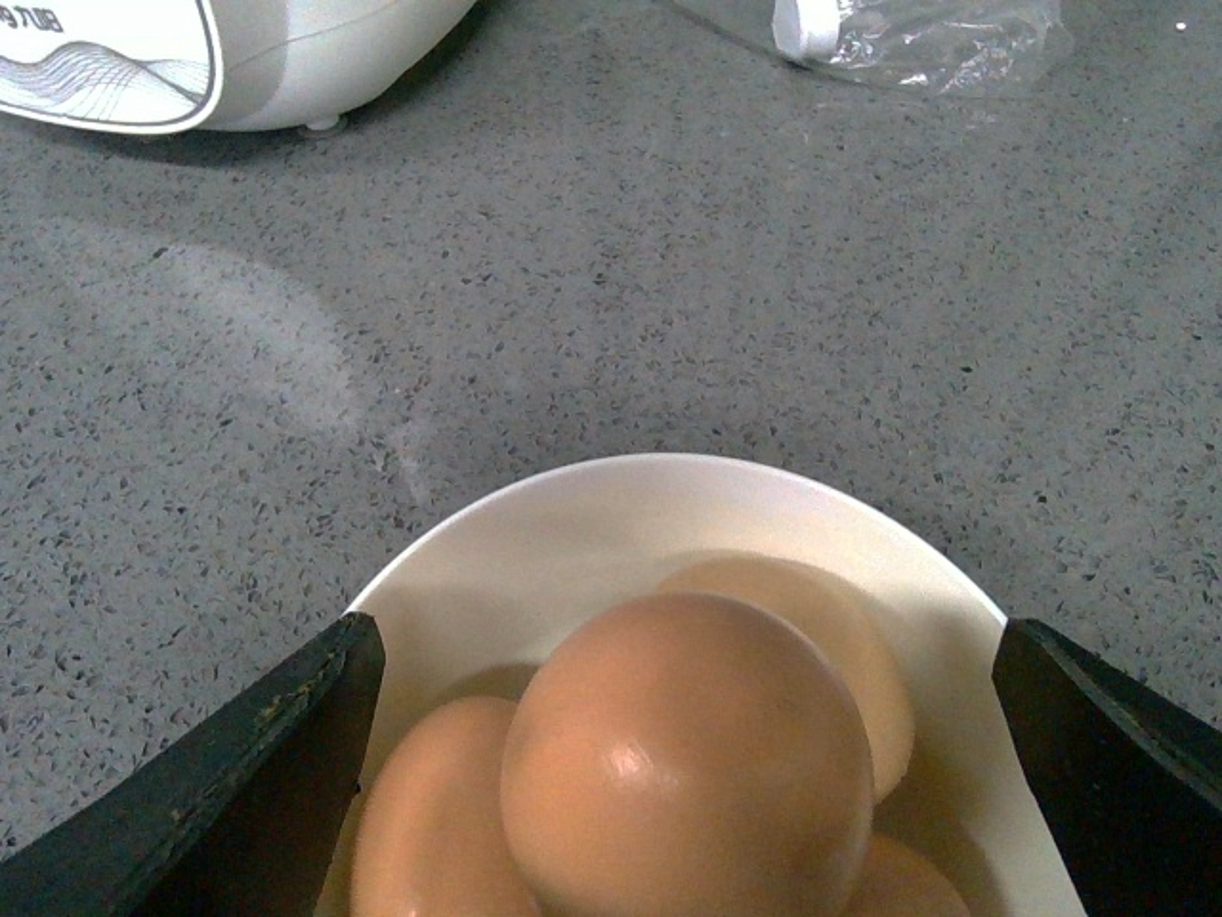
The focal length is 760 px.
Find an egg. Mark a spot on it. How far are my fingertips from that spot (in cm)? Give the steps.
Where the fingertips would meet: at (672, 639), depth ≈ 10.0 cm
Egg: at (684, 772), depth ≈ 7.8 cm
Ahead = object depth − fingertip depth = 7.8 − 10.0 = -2.2 cm
Right of the fingertips ≈ 0.0 cm
Down from the fingertips ≈ 0.9 cm
Straight-line distance = √(ahead² + right² + down²) = √((-2.2)² + 0.0² + 0.9²) = 2.4 cm
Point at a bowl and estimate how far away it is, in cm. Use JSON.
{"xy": [472, 606], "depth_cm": 13.2}
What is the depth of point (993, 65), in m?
0.288
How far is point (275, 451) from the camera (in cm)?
19.9
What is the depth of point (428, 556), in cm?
12.6
